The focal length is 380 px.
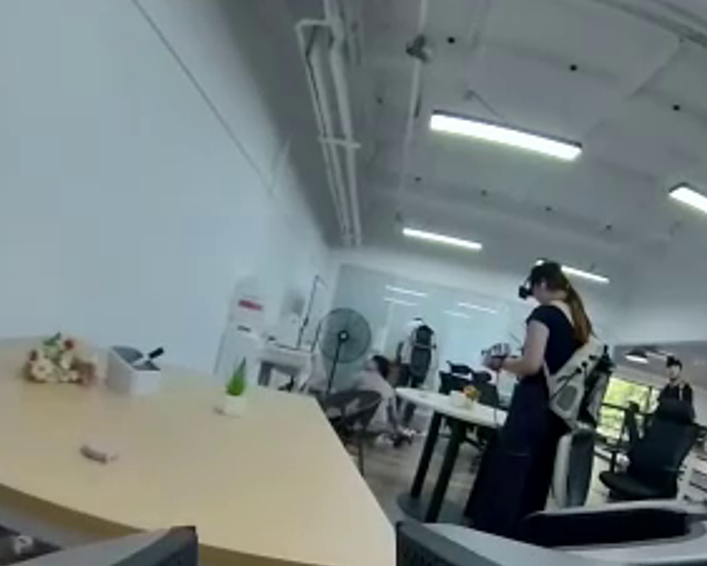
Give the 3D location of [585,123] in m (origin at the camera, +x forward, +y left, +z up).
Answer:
(3.660, -2.404, 1.683)

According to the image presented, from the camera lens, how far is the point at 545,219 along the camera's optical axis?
215.29 inches

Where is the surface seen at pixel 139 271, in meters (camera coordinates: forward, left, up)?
(1.677, 1.035, 0.078)

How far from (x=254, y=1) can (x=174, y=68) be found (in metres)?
1.134

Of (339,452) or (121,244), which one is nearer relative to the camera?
(339,452)

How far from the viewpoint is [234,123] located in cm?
245.1

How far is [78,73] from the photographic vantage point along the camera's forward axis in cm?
109.8

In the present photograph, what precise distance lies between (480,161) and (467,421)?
3.754 metres

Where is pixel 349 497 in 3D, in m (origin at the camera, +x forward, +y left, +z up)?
(0.509, -0.001, -0.316)

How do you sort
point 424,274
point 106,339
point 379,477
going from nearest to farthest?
point 106,339 < point 379,477 < point 424,274

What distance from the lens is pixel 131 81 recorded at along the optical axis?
1388 mm

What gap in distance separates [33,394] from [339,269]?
5020 millimetres

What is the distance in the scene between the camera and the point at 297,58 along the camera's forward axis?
317.8 centimetres

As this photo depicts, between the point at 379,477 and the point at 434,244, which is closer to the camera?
the point at 379,477

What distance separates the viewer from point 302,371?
3576mm

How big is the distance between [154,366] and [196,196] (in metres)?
1.587

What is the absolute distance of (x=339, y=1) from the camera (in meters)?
2.146

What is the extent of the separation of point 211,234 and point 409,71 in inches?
105.20

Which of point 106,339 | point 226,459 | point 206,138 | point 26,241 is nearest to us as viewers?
point 226,459

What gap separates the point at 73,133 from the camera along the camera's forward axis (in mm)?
1140

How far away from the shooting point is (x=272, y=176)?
3.359 metres

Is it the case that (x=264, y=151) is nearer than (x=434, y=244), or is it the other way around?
(x=264, y=151)

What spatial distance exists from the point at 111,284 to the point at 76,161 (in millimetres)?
565
